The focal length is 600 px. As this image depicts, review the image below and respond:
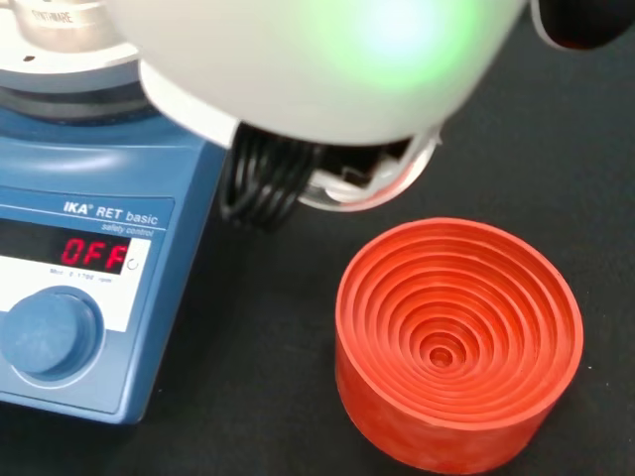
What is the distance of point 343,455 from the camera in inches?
9.87

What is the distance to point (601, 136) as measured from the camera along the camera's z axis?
0.365 m

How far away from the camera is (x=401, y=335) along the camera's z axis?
26.4 cm

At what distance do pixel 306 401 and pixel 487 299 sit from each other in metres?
0.090

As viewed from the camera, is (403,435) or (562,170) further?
(562,170)

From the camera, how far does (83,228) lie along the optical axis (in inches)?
10.33

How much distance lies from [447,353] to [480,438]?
57mm

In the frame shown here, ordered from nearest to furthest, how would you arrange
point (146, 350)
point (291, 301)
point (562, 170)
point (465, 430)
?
point (465, 430) < point (146, 350) < point (291, 301) < point (562, 170)

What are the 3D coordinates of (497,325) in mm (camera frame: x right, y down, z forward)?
(76, 37, 260)

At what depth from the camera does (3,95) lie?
0.931 ft

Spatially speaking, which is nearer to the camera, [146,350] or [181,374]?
[146,350]

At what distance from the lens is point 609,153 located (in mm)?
356

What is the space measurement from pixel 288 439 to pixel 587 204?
20.4 centimetres

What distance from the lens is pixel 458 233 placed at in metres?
0.265

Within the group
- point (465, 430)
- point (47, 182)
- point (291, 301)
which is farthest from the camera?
point (291, 301)

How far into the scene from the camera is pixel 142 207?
26.4 centimetres

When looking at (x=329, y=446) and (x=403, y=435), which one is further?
(x=329, y=446)

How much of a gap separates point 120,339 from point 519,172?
0.765 feet

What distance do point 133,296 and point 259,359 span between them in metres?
0.065

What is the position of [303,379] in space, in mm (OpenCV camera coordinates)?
(-8, 63, 272)

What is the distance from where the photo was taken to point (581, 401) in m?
0.263

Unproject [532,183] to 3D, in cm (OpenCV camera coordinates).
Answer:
(11.9, -3.1, 34.2)

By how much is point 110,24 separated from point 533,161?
0.780ft
